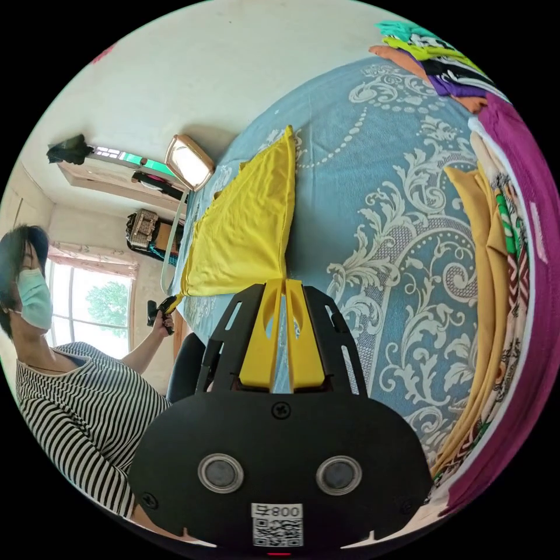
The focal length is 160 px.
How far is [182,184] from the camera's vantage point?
113.2 centimetres

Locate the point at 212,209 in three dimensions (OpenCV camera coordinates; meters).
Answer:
(-0.330, -0.346, 0.683)

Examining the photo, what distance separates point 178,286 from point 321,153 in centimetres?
111.7

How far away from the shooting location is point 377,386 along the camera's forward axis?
14.8cm

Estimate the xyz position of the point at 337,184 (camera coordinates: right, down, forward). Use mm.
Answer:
(93, -167, 237)

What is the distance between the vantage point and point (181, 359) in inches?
22.41

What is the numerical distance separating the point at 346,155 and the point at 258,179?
10.04 inches

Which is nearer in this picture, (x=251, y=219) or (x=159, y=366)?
(x=251, y=219)

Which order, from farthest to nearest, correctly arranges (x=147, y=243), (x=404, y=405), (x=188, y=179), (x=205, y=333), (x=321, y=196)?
(x=147, y=243) → (x=188, y=179) → (x=205, y=333) → (x=321, y=196) → (x=404, y=405)

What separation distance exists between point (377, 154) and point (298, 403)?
317 mm

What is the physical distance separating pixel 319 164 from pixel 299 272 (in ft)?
0.735

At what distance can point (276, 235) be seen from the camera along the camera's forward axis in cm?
31.5

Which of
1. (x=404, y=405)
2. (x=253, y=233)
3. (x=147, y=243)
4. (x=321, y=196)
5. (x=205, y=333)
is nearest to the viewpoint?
(x=404, y=405)

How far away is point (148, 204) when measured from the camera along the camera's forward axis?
68.47 inches

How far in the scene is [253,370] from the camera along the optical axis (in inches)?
2.46

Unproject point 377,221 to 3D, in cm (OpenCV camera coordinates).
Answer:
(12.5, -8.2, 18.5)

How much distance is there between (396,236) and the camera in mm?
164

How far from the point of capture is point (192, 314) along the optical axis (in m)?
0.661

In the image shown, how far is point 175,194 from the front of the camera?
119.6 centimetres

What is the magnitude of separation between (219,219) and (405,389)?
69.5cm

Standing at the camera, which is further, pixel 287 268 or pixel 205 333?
pixel 205 333

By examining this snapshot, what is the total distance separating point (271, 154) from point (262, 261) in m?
0.319

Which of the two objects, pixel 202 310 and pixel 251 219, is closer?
pixel 251 219
